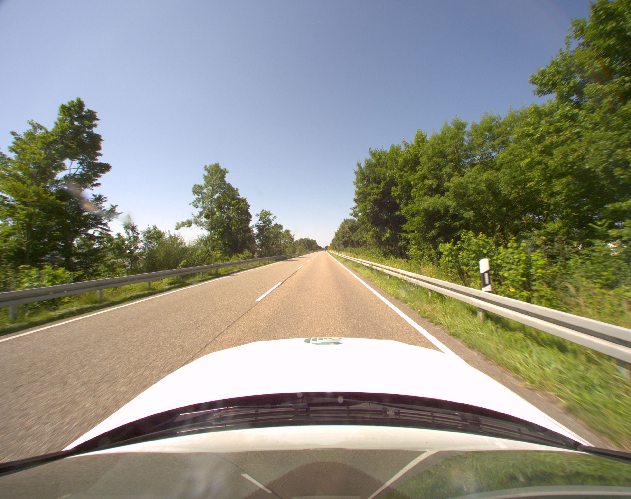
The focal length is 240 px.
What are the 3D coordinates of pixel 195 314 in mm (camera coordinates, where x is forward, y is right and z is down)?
(5744, -3025, 1587)

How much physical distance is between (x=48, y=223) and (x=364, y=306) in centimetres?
1692

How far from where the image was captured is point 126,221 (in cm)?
2301

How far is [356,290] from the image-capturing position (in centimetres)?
872

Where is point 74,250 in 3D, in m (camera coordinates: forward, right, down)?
(14.48, -15.08, 0.17)

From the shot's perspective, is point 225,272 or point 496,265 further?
point 225,272

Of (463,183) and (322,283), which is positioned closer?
(322,283)

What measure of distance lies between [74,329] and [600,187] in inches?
546

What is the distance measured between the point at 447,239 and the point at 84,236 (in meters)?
24.8

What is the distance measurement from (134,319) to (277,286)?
501 centimetres

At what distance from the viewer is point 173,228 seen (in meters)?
34.7

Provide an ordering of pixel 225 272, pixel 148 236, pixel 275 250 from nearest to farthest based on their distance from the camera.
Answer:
pixel 225 272, pixel 148 236, pixel 275 250

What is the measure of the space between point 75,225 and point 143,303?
12802 millimetres

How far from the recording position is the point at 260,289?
929 centimetres

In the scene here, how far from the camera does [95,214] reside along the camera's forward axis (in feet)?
52.4

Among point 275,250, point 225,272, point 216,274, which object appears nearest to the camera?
point 216,274

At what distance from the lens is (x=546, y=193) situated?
918 centimetres

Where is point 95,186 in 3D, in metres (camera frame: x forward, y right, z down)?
(16.03, -15.25, -4.11)

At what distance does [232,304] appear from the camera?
22.3ft

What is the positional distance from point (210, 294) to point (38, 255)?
38.8 ft

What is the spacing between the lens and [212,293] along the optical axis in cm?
874

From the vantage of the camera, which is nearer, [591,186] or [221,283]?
[591,186]

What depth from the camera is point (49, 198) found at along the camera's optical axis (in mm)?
11994
